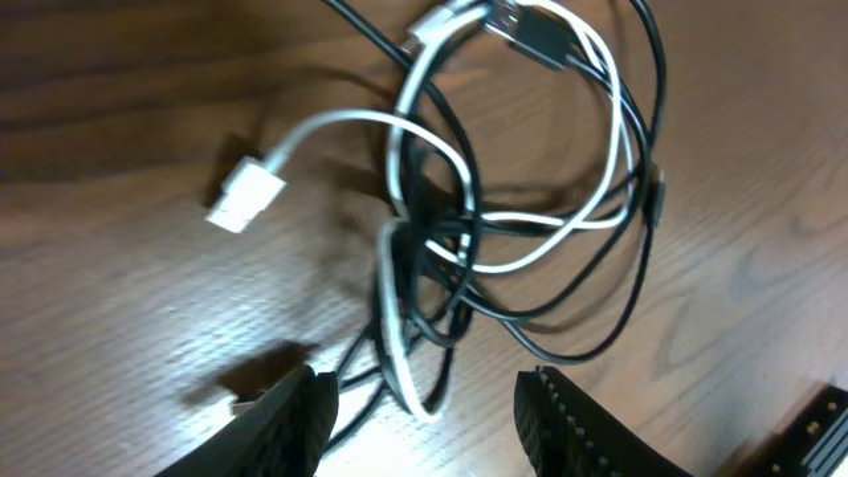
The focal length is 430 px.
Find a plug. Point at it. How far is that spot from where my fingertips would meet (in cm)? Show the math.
Where the fingertips would meet: pixel (423, 391), depth ~ 9.5 cm
Plug: pixel (252, 186), depth ~ 14.4 cm
Ahead = object depth - fingertip depth = 14.4 - 9.5 = 4.9 cm
Right of the fingertips ~ -5.8 cm
Down from the fingertips ~ -5.2 cm
Distance = sqrt(ahead**2 + right**2 + down**2) = sqrt(4.9**2 + (-5.8)**2 + (-5.2)**2) = 9.2 cm
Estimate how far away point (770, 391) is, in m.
0.36
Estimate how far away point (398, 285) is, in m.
0.17
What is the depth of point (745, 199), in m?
0.30
